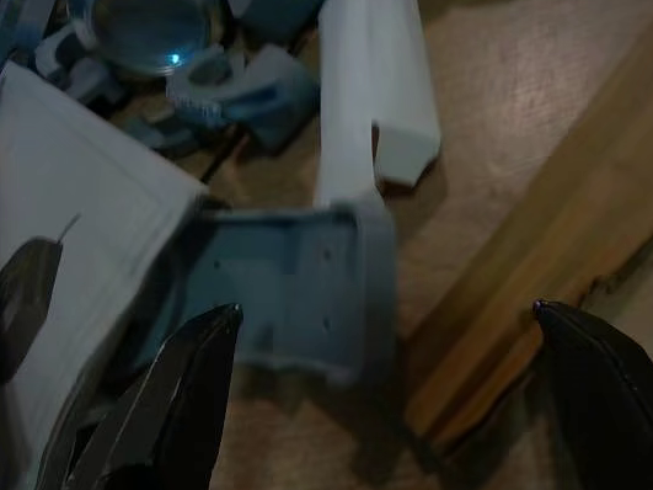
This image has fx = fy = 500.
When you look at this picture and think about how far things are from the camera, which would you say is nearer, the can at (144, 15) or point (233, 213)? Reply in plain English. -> Point (233, 213) sits closer.
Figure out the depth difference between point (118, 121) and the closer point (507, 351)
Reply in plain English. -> Roughly 12.8 cm.
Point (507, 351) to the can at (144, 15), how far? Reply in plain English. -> Best guess: 19.3 cm.
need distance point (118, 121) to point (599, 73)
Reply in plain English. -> Approximately 20.6 cm.
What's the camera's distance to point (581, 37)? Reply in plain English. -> Looks like 15.3 cm.
